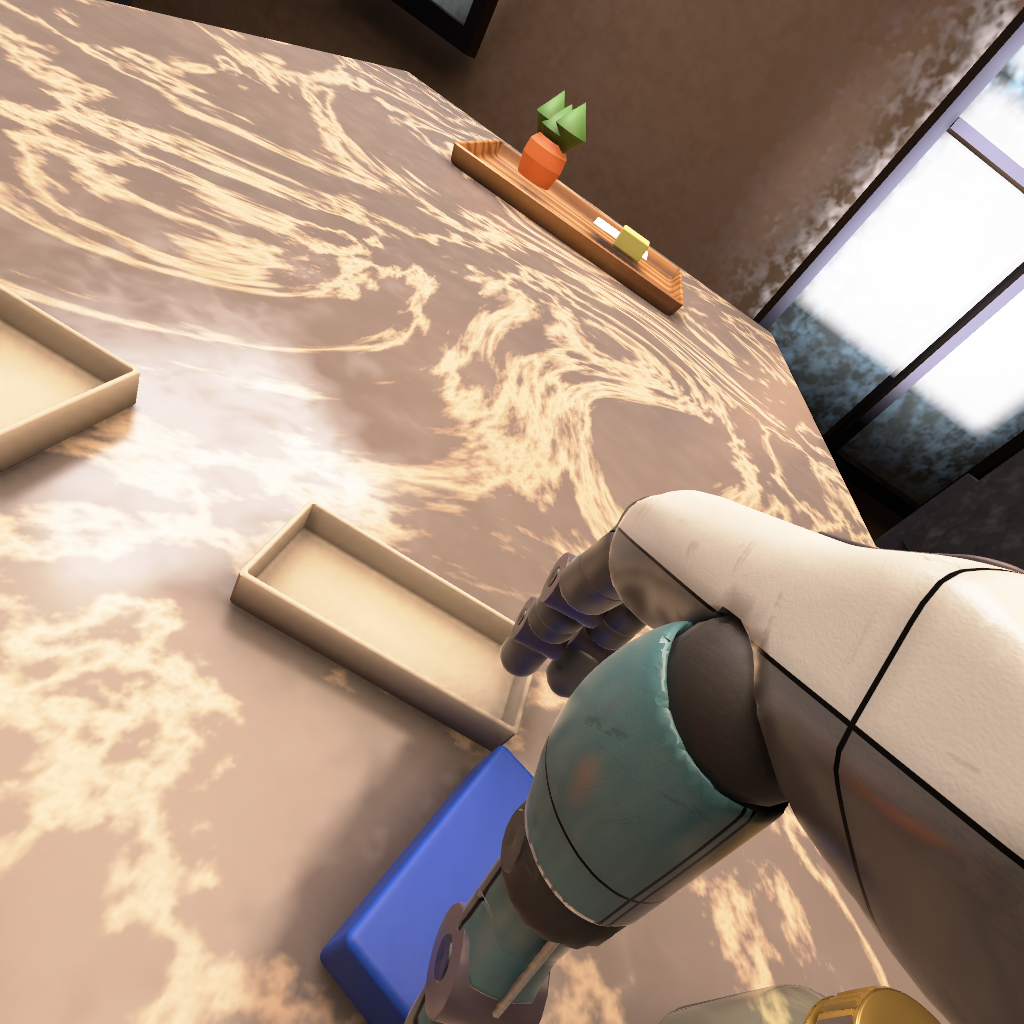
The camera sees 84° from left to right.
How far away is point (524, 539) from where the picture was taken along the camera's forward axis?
38.6 centimetres

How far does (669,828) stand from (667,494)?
0.273ft

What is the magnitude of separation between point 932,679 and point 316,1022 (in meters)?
0.205

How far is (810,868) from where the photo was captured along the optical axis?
31.7 centimetres

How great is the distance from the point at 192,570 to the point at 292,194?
484 millimetres

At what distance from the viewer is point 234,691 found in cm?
22.5

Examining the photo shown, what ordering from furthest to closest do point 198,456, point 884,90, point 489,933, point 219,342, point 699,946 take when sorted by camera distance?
point 884,90 → point 219,342 → point 198,456 → point 699,946 → point 489,933

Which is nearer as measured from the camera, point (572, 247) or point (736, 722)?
point (736, 722)

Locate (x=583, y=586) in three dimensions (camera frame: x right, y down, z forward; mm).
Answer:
(24, 25, 187)

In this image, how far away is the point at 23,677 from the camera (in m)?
0.194

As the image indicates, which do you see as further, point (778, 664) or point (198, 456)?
point (198, 456)

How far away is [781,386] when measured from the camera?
116.6cm

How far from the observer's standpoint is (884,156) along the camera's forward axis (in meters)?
1.807

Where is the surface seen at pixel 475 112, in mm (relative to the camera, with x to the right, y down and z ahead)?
(-129, -1412, 1999)

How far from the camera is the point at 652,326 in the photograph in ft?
3.146

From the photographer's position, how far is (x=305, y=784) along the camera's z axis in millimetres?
216

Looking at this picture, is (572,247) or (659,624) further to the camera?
(572,247)

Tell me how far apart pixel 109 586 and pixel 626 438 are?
1.540 ft

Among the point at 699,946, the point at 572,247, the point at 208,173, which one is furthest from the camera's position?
the point at 572,247

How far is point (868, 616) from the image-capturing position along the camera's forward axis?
75mm

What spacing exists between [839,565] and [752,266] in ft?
7.621

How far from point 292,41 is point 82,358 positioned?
2.417m

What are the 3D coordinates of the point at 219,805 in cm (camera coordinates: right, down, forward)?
(-10.2, 10.2, 19.7)
